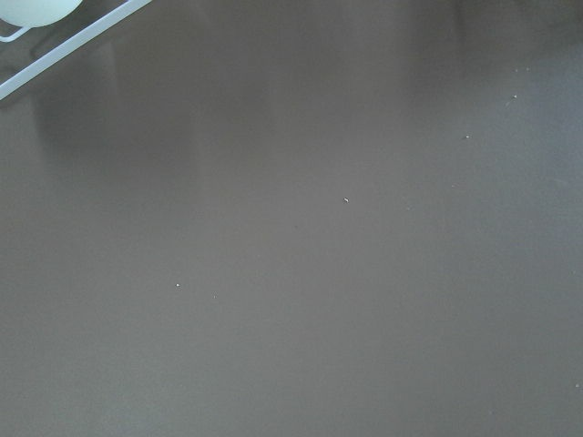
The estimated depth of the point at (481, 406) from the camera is 0.338 m.
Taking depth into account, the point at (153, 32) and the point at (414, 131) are 0.210 m apart.
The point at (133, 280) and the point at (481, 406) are 0.294 m apart.
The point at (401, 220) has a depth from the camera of 0.327 m.
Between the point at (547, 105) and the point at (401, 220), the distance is 0.139 m.
